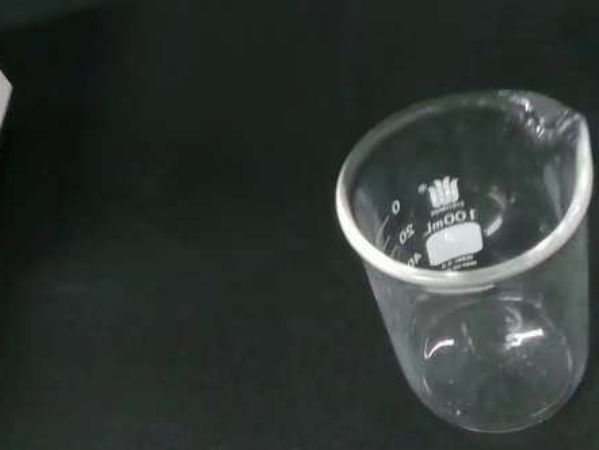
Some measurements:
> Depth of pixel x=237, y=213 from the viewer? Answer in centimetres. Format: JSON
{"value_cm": 29.1}
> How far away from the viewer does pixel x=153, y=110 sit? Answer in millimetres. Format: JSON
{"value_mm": 338}
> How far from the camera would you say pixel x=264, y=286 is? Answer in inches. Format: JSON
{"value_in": 10.5}
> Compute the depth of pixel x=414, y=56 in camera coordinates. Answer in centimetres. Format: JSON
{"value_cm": 31.7}
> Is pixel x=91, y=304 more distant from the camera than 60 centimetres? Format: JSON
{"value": false}
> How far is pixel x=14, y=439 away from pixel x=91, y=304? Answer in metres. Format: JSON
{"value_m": 0.050}
